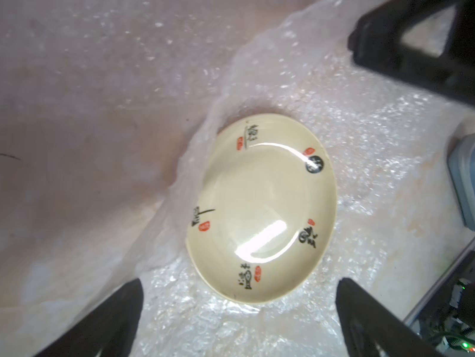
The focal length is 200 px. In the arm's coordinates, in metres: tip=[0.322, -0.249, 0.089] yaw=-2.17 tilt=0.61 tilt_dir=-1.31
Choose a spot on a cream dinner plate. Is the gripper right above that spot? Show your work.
Cream dinner plate: at (262, 210)
Spot straight below the gripper: (200, 240)
Gap right in the picture: about 0.057 m
Gap up in the picture: about 0.019 m
Picture right, in the arm's axes = (cos(yaw), sin(yaw)) = (cos(-2.17), sin(-2.17)) = (-0.564, -0.826)
Picture up, in the arm's axes = (-sin(yaw), cos(yaw)) = (0.826, -0.564)
Move = gap right * picture right + gap up * picture up = 0.057 * (-0.564, -0.826) + 0.019 * (0.826, -0.564) = (-0.016, -0.058) m
Target = tip + move = (0.322, -0.249) + (-0.016, -0.058) = (0.306, -0.307) m
Length of the move = sqrt((-0.016)^2 + (-0.058)^2) = 0.060 m
Lined up (within 0.02 m)? 0.060 >= 0.02, so no
